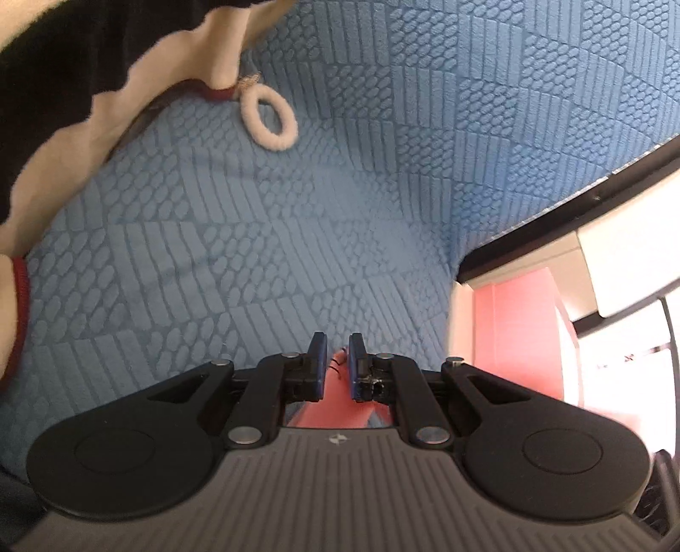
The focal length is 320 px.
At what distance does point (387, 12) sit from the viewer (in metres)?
0.231

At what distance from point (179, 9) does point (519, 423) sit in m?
0.246

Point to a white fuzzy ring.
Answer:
[272, 117]

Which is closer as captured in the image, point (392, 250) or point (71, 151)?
point (71, 151)

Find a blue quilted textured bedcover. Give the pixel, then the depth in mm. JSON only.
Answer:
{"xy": [361, 191], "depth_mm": 344}

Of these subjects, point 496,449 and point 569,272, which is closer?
point 496,449

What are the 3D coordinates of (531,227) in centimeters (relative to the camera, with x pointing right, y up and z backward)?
(24.6, 5.8, -38.2)

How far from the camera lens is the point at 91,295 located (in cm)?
14.6

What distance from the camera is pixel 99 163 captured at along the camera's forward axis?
0.173m

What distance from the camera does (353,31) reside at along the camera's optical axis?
248 millimetres

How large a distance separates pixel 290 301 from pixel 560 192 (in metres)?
0.323

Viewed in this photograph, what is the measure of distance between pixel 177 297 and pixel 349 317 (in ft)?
0.465

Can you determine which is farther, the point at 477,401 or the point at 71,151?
the point at 71,151

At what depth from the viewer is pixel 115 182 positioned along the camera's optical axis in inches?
6.74

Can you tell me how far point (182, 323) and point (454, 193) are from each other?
0.316 meters

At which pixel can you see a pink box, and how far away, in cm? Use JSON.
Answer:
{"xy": [523, 323], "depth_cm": 38.1}

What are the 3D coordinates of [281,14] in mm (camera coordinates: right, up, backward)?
(-60, 247, -244)

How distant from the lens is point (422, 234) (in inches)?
15.53

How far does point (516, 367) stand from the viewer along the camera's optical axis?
0.347m

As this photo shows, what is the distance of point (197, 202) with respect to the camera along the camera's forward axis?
210mm
